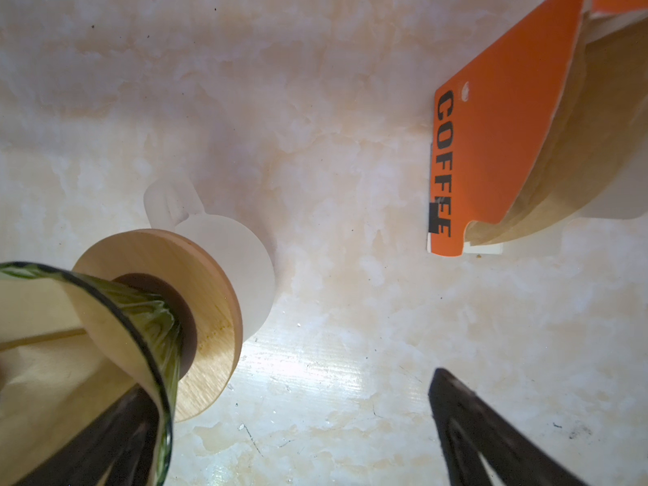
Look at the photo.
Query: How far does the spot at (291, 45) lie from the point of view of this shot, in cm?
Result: Somewhere near 20.0 centimeters.
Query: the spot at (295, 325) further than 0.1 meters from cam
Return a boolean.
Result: true
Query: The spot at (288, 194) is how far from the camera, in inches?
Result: I'd estimate 8.6 inches.
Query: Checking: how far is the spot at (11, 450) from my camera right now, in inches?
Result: Estimated at 3.6 inches.
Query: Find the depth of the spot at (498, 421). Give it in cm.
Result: Approximately 7.5 centimeters.
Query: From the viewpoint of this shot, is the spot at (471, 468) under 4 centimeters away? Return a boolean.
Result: false
